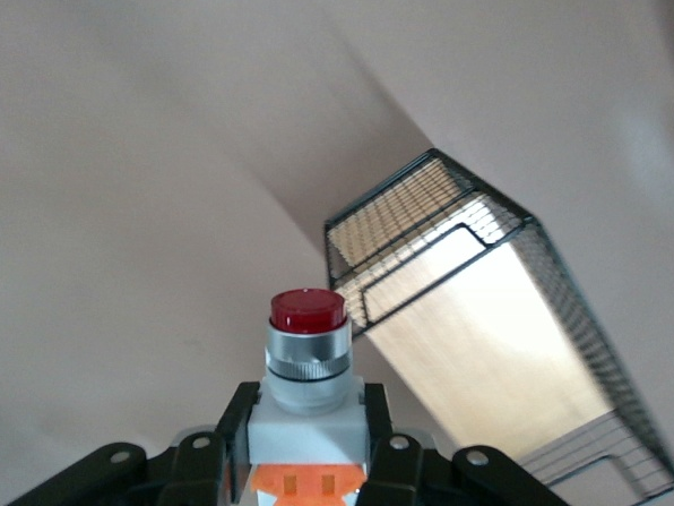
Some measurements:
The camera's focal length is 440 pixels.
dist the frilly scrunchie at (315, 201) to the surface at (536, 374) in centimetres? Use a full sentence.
I can't answer that: there isn't a frilly scrunchie in the photo.
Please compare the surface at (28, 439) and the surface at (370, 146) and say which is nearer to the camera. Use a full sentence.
Out of the surface at (28, 439) and the surface at (370, 146), closest to the camera is the surface at (370, 146).
